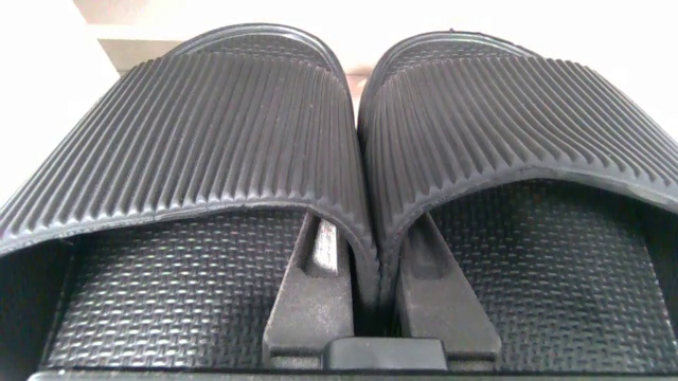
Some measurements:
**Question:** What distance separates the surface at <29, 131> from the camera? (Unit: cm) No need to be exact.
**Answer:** 25 cm

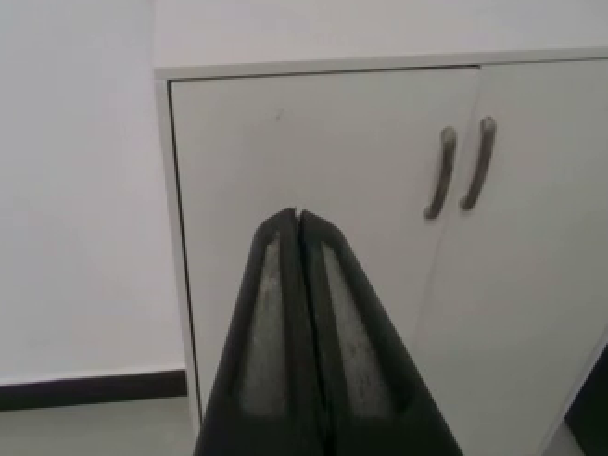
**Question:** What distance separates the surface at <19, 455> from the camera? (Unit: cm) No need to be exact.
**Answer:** 113 cm

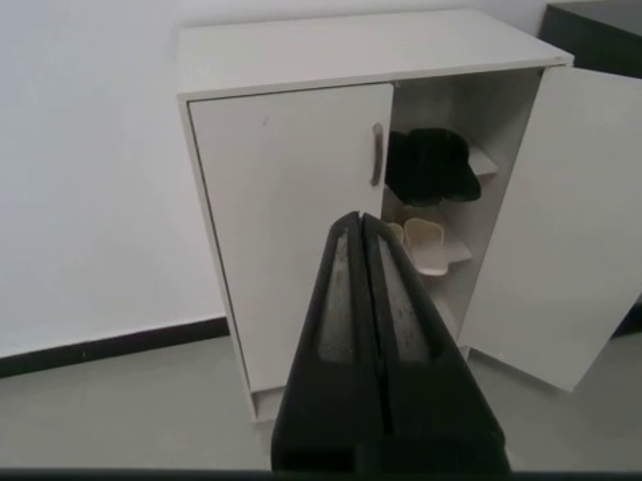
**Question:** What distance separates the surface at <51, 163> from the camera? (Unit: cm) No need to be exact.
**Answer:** 89 cm

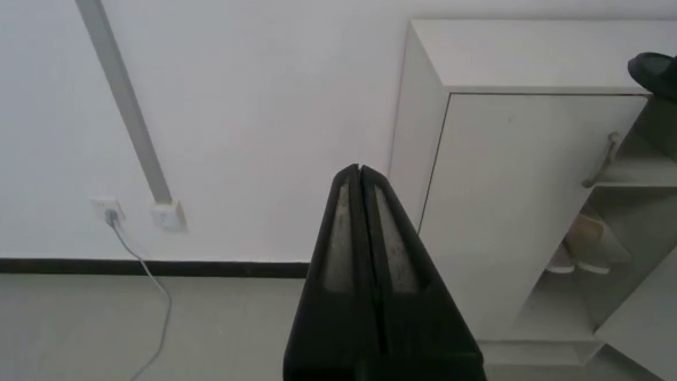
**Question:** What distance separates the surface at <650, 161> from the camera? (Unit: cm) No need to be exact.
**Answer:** 81 cm

